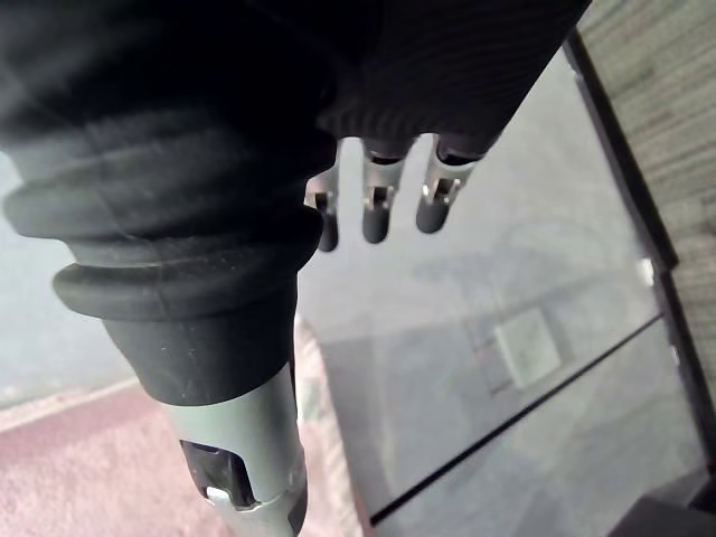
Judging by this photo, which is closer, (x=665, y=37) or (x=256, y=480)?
(x=256, y=480)

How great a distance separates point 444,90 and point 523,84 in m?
0.019

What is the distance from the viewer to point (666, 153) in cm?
55.7

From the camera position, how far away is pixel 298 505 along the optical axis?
0.098 metres

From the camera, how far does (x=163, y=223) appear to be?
0.159 feet

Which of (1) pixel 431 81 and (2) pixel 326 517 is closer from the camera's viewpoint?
(1) pixel 431 81

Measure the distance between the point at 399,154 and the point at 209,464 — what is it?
0.337 feet

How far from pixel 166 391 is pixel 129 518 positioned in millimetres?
281

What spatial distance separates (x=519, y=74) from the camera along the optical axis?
7.1 centimetres

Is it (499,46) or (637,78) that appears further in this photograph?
(637,78)

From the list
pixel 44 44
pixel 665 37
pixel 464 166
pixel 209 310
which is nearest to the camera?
pixel 44 44

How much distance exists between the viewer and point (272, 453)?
3.22 inches

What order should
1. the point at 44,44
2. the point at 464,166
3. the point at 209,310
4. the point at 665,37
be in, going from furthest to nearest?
1. the point at 665,37
2. the point at 464,166
3. the point at 209,310
4. the point at 44,44

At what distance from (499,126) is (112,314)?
9.9 cm

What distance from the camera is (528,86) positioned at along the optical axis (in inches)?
3.09

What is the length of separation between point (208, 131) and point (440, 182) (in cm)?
13.1

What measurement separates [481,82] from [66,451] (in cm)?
34.8

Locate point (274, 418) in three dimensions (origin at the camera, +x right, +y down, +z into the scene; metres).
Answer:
(-0.017, 0.031, 0.078)

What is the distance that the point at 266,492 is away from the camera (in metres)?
0.086

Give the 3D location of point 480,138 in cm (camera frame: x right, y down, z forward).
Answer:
(3.7, -4.1, 9.6)

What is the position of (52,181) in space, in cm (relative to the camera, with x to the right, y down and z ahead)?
(-3.9, -1.3, 4.5)

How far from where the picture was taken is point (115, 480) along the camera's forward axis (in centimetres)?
26.0

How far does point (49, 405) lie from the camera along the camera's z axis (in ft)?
0.854
